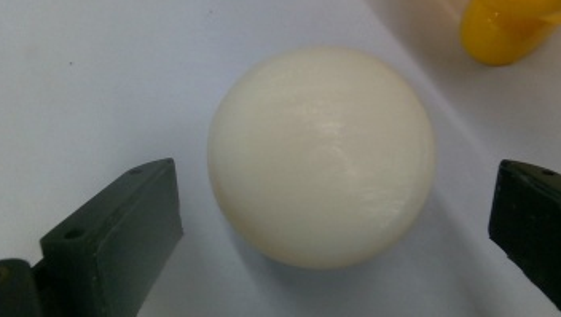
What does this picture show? A smooth, cream-white rounded object sits on a pale surface between dark gripper fingers, with part of a yellow object in the top right corner.
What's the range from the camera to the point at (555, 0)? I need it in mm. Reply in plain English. 89 millimeters.
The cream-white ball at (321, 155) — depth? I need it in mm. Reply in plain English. 93 millimeters, roughly.
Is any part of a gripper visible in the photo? Yes, dark gripper fingers are visible at the edges.
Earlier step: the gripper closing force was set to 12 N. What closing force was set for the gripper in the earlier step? The gripper closing force was set to 12 N.
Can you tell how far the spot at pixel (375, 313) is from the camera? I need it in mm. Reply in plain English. Maybe 116 millimeters.
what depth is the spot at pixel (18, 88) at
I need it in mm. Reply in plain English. 156 millimeters from the camera.
